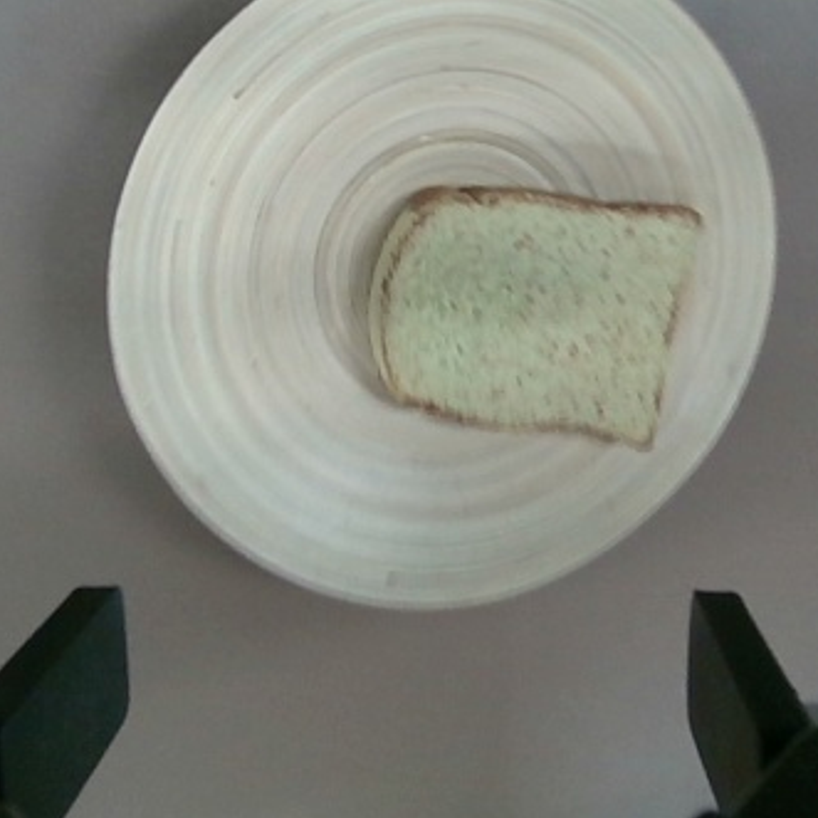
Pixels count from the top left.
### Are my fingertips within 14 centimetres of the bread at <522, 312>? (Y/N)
N

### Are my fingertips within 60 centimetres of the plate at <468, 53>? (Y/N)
Y

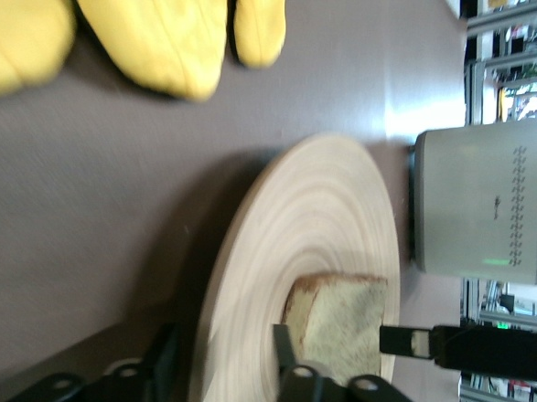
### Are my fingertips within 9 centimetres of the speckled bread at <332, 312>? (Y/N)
N

